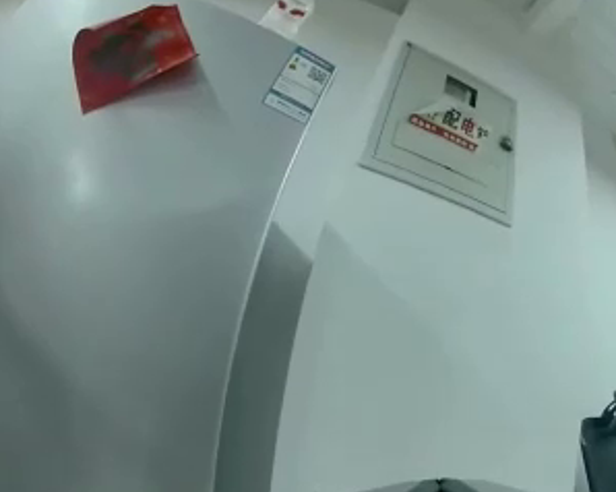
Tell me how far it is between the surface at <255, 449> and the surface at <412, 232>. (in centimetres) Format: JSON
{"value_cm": 59.8}

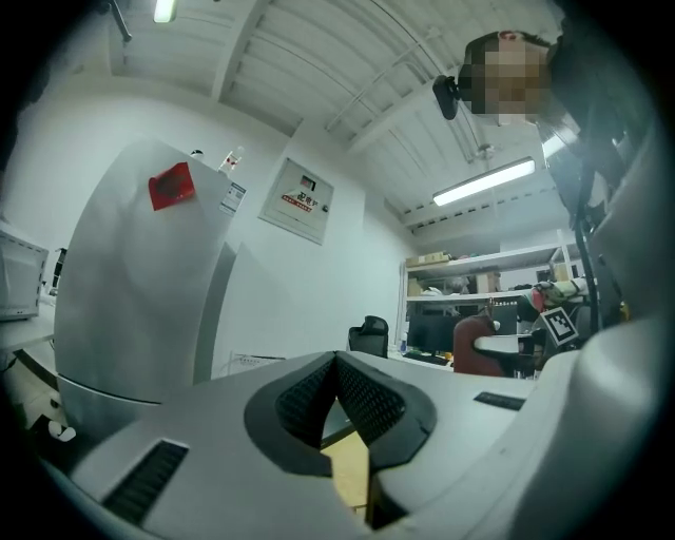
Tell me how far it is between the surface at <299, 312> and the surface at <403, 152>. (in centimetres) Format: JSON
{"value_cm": 193.9}

